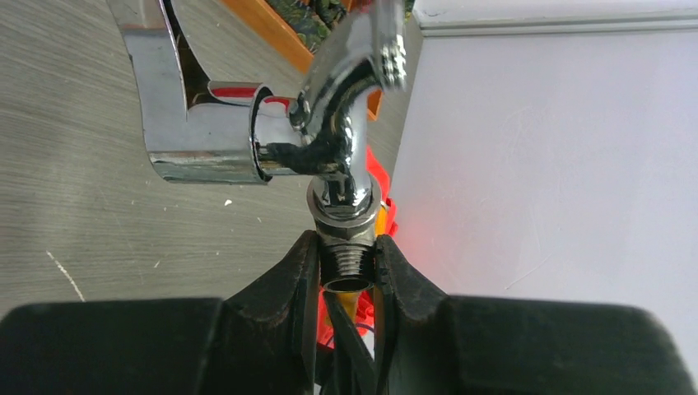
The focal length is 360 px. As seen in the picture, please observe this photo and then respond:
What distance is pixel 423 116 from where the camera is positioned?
89.5 cm

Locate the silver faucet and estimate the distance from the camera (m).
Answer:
(329, 140), 0.102 m

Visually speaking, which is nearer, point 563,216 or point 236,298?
point 236,298

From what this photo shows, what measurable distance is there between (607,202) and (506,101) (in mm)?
299

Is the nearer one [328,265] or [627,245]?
[328,265]

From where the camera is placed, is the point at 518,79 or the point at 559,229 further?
the point at 518,79

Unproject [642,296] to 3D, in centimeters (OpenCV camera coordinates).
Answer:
(55.3, 18.3, 66.2)

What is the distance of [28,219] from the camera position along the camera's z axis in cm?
26.0

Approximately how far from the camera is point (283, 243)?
54.3 centimetres

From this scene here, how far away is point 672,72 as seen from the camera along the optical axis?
69.1cm

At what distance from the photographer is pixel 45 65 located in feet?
0.829

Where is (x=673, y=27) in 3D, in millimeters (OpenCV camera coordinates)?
(641, -340, 696)

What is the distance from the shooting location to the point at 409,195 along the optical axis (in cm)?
88.1

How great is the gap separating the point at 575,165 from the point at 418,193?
337mm

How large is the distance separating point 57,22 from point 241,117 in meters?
0.255

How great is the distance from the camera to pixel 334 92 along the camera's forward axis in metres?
0.095

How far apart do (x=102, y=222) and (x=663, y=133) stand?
0.921 metres

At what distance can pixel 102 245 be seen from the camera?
1.015 feet
